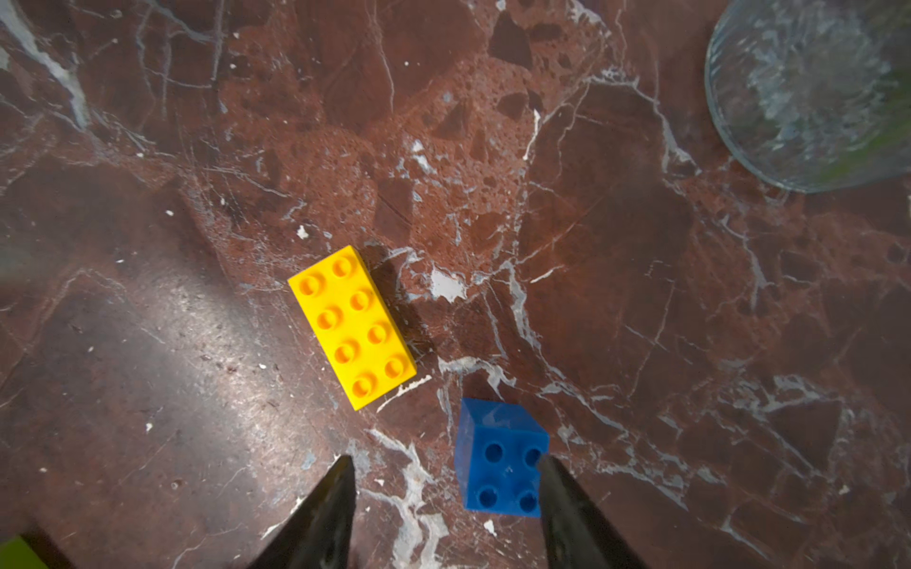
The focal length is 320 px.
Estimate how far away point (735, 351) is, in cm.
18.1
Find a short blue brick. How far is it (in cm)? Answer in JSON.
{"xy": [501, 441], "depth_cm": 12.9}
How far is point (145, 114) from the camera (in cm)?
16.0
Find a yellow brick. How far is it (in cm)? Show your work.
Location: (337, 293)
Edges: (320, 261), (387, 392)
Span in the image = sqrt((387 - 320)^2 + (392 - 261)^2) = 147 px
Physical span: about 6.4 cm
Depth = focal length * physical span / span in the image = 320 * 6.4 / 147 = 13.9 cm
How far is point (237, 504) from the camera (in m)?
0.16
